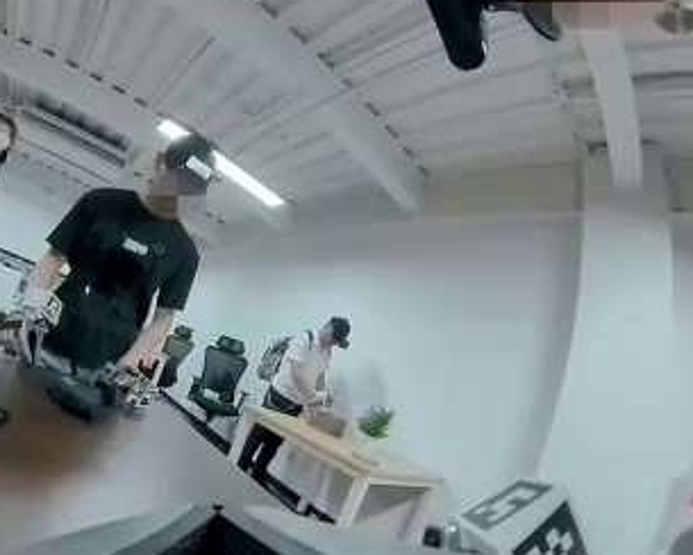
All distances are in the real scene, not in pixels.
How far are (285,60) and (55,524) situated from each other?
91.21 inches

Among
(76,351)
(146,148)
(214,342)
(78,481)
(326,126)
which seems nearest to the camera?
(78,481)

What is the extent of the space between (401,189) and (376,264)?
65.4 centimetres

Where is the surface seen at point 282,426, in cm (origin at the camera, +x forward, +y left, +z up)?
(175.5, 31.0, -81.1)

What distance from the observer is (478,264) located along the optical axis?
2.598 meters

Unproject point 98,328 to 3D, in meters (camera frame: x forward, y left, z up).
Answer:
(0.837, 0.732, -0.140)

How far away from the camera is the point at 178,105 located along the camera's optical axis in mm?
2738

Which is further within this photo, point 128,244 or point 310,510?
point 310,510

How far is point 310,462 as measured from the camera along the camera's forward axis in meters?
2.671

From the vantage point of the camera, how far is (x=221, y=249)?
182.48 inches

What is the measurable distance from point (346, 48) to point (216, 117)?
1.373m

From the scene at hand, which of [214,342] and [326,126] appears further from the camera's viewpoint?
[214,342]

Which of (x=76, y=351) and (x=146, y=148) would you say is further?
(x=146, y=148)

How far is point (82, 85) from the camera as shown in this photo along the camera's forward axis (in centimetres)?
230.7

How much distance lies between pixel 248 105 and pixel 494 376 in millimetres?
2665

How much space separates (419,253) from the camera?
290.8cm

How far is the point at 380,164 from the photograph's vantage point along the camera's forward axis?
2.617 metres

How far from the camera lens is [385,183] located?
9.190ft

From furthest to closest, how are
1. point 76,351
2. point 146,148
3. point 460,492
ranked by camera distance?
point 146,148
point 460,492
point 76,351

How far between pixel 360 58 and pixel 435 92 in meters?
0.526

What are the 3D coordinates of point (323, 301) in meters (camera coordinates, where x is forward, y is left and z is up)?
(3.263, 0.204, -0.220)

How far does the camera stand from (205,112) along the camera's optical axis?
2792mm

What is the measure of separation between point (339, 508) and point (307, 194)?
3.045m
